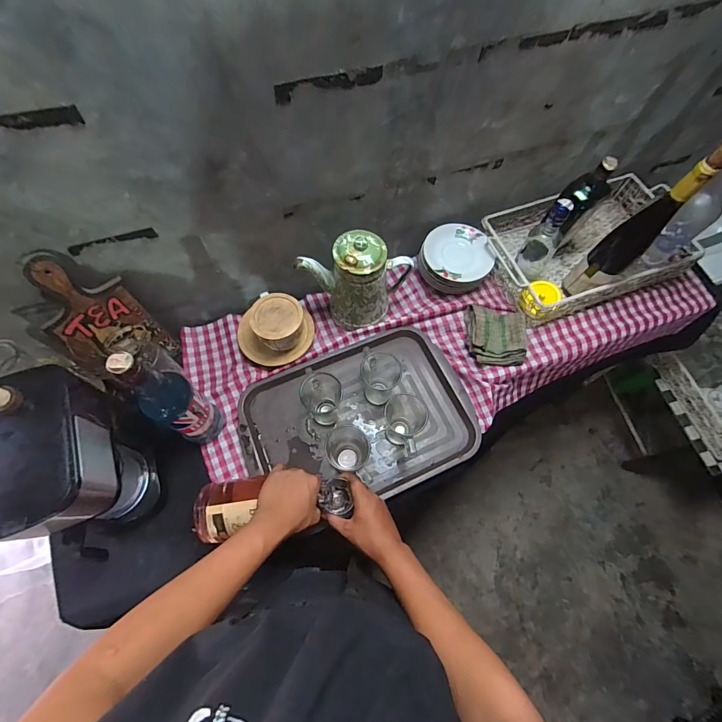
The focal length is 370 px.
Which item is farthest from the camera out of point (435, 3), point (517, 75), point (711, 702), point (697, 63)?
point (711, 702)

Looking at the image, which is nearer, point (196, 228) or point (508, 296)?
point (196, 228)

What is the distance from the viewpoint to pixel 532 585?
4.230 feet

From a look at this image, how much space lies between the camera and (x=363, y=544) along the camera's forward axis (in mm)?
546

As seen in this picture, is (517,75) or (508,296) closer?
(517,75)

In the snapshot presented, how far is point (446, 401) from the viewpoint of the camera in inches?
29.65

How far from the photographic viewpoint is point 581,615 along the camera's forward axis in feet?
4.165

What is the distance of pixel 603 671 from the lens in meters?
1.208

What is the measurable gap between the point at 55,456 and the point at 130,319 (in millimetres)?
298

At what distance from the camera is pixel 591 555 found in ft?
4.406

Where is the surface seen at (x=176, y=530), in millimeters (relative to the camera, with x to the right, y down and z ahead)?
(-319, 293, 637)

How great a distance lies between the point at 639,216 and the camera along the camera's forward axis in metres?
0.636

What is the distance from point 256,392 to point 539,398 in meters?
1.116

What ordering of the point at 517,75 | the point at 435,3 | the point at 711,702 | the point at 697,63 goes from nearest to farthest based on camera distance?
1. the point at 435,3
2. the point at 517,75
3. the point at 697,63
4. the point at 711,702

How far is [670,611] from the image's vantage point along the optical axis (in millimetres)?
1276

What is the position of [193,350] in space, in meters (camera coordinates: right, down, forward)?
(-0.358, -0.023, 0.788)

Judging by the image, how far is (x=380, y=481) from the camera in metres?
0.689

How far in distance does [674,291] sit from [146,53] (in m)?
1.039

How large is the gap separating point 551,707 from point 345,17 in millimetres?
1749

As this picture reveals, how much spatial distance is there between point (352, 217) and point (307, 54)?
27.9 centimetres

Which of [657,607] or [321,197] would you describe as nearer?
[321,197]

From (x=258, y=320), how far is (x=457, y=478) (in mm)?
997

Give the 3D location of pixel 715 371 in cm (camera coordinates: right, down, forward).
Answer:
(101.3, 2.9, 105.3)
